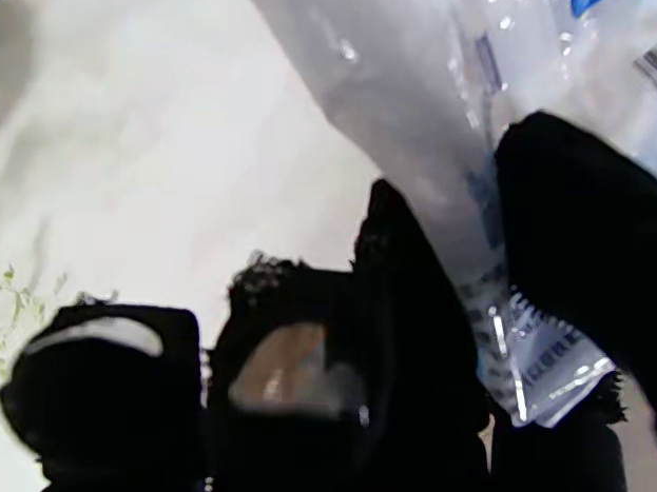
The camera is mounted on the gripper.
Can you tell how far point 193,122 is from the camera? About 59.3 cm.
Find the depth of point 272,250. Around 61.4 cm.
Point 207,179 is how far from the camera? It's about 59.9 cm away.
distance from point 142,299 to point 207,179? Around 13.3 cm.
